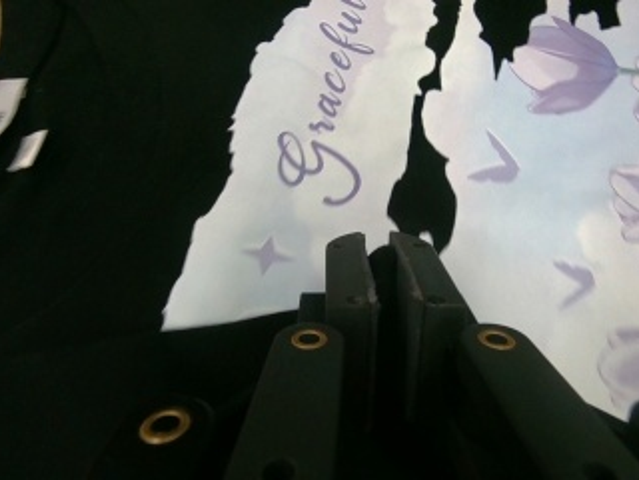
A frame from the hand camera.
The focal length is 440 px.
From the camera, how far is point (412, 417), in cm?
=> 8.2 cm.
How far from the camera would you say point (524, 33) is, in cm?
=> 14.6 cm.
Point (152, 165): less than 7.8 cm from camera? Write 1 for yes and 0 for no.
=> 0
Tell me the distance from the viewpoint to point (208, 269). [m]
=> 0.136 m.
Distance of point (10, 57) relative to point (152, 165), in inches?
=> 3.2 in.
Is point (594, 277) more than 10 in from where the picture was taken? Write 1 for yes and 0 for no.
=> 0
